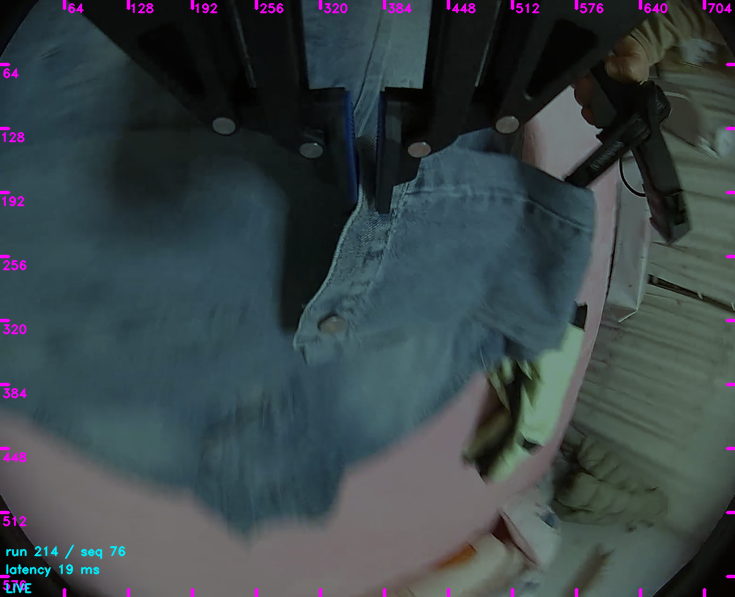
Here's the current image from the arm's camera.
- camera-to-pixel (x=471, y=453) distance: 402 millimeters
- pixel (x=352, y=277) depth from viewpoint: 160 millimeters
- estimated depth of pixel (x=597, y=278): 586 millimeters
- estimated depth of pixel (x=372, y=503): 326 millimeters
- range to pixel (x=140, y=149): 108 millimeters
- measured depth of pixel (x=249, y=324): 176 millimeters
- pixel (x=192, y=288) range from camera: 150 millimeters
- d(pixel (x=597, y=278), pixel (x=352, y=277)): 760 millimeters
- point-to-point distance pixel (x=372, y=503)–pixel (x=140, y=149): 453 millimeters
